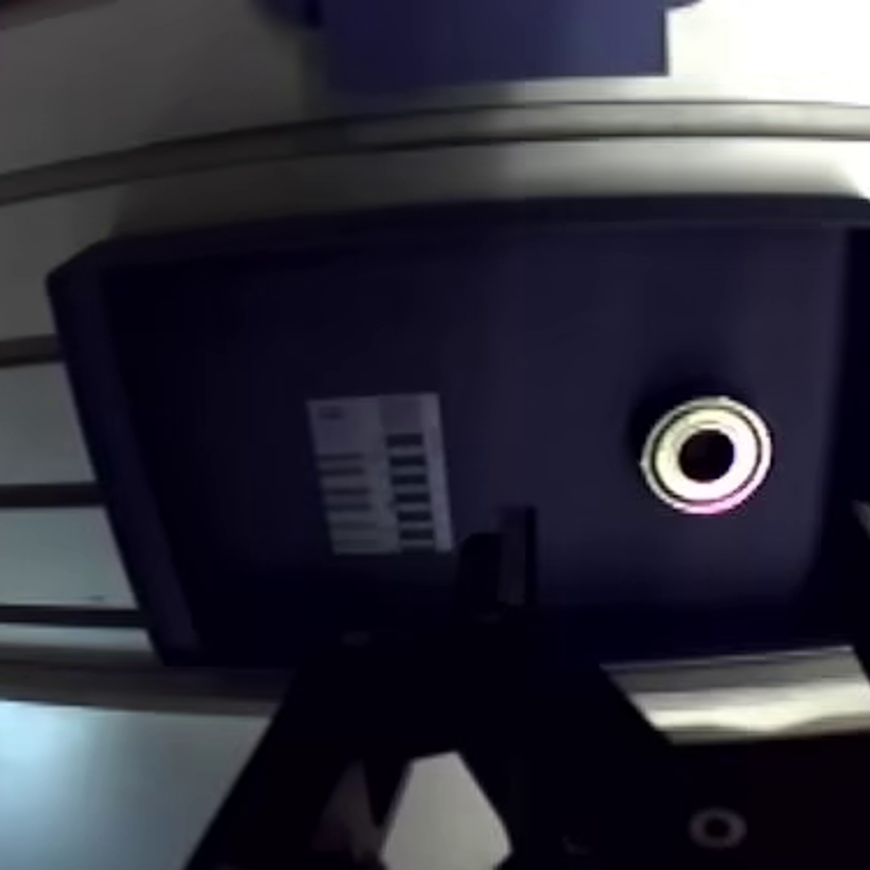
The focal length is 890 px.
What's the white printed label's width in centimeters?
3.6 cm.
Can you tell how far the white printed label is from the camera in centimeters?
24.5 cm.
